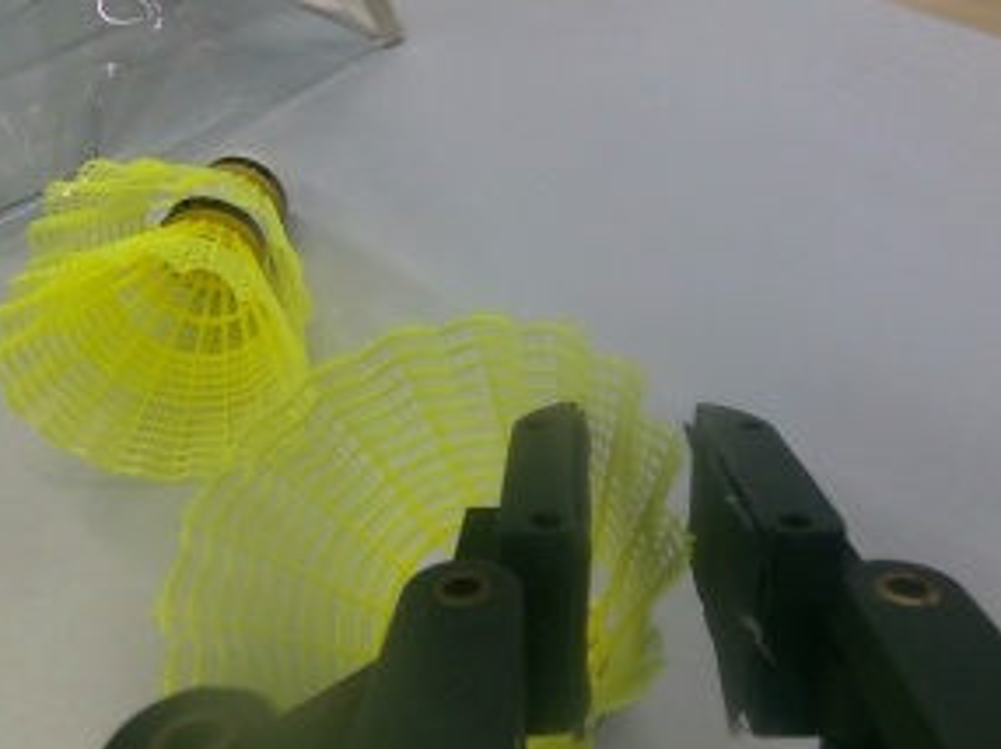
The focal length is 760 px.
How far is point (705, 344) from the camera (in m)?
0.207
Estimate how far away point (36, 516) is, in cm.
18.2
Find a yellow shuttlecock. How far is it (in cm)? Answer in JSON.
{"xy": [145, 330], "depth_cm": 19.3}
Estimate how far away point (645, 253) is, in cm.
23.1
